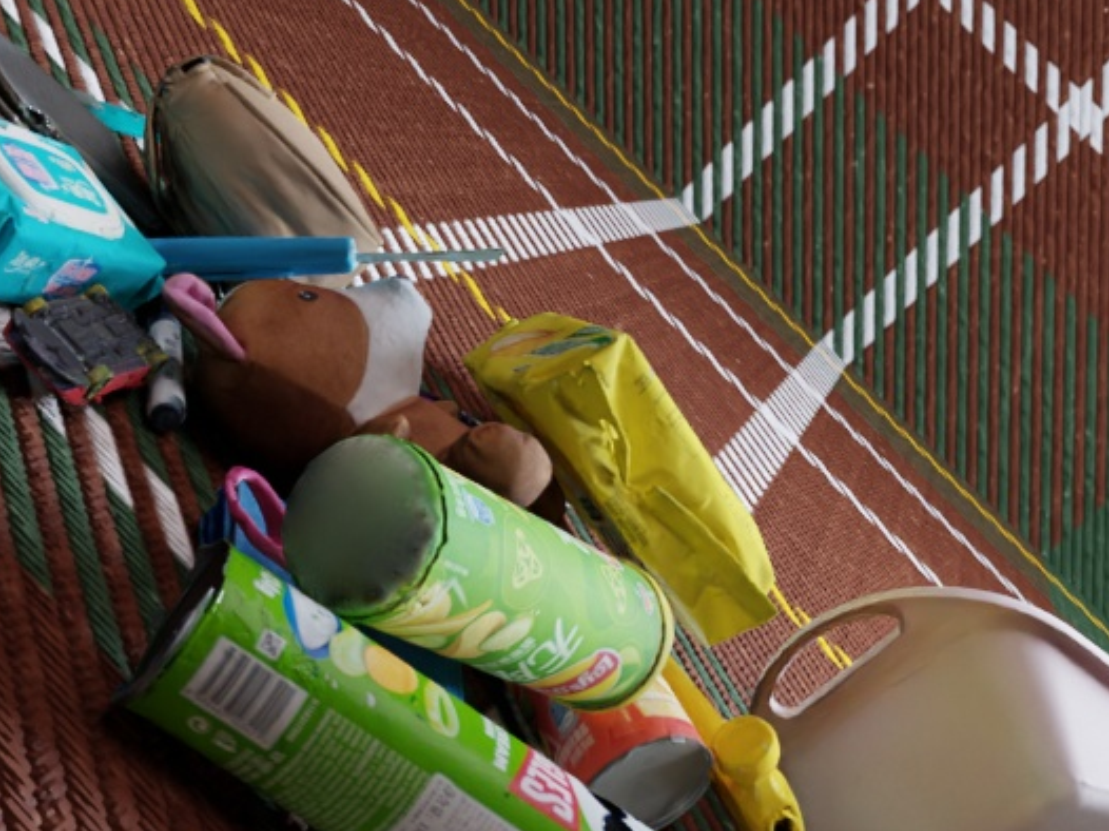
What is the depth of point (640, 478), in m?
0.954
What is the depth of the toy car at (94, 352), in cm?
84.7
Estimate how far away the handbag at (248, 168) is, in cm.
105.7
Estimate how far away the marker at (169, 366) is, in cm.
93.2
